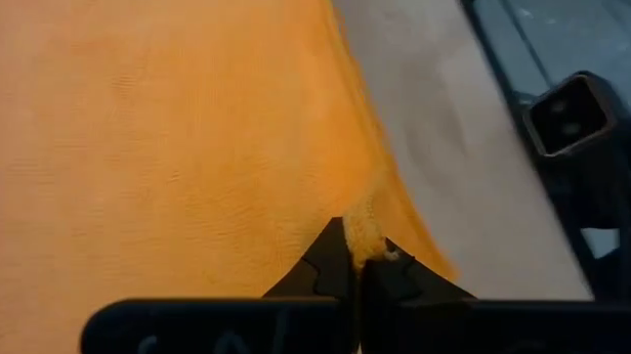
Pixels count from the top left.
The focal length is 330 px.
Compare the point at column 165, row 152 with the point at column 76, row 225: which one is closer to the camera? Pretty sure it's the point at column 76, row 225.
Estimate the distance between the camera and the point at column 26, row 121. 12.8 centimetres from the camera.
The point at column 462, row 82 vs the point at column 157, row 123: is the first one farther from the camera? yep
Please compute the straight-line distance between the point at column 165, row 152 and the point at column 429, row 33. About 22.8 centimetres.
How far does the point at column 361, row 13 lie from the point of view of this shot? 24.6 centimetres or so.
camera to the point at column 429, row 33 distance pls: About 26.7 centimetres.
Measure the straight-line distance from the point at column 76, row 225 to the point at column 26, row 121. My estimate is 4.8 centimetres.
